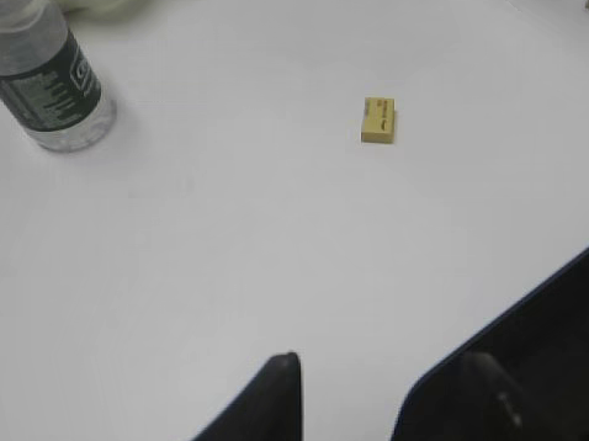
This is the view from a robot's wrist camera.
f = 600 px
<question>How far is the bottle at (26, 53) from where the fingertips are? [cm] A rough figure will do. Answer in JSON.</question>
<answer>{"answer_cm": 33}</answer>
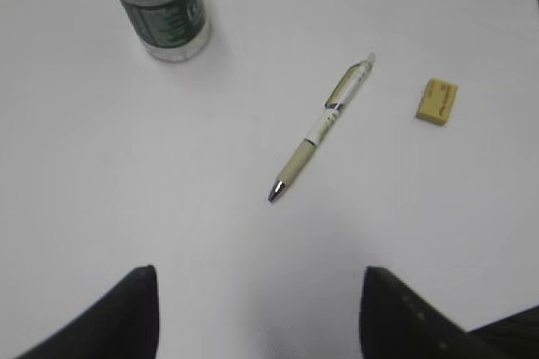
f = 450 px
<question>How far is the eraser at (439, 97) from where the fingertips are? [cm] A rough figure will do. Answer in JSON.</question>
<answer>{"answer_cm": 28}</answer>
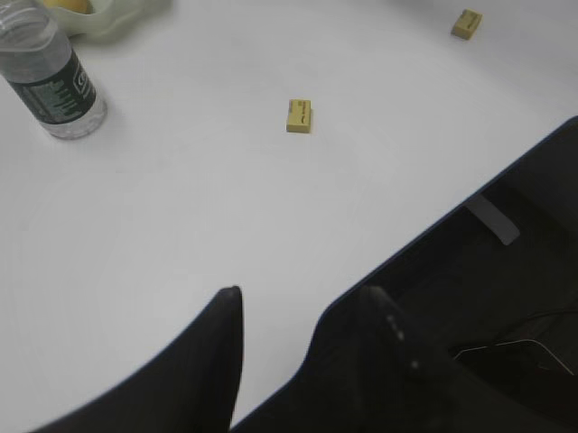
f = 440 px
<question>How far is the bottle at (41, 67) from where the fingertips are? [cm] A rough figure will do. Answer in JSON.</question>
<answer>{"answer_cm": 33}</answer>
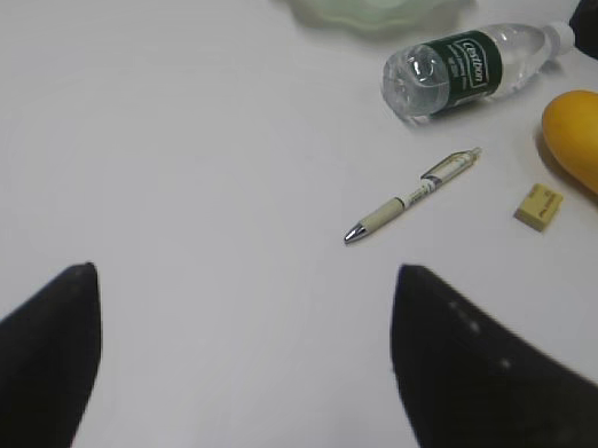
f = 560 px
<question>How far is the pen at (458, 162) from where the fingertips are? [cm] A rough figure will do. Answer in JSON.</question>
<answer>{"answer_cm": 37}</answer>
